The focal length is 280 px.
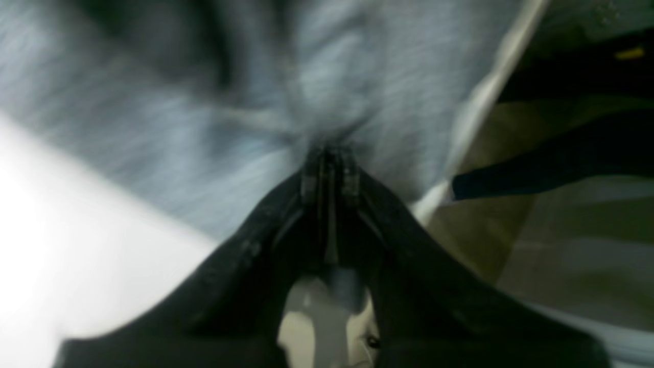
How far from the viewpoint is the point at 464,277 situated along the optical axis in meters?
0.058

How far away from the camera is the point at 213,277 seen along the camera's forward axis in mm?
59

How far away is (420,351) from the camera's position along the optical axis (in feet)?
0.130
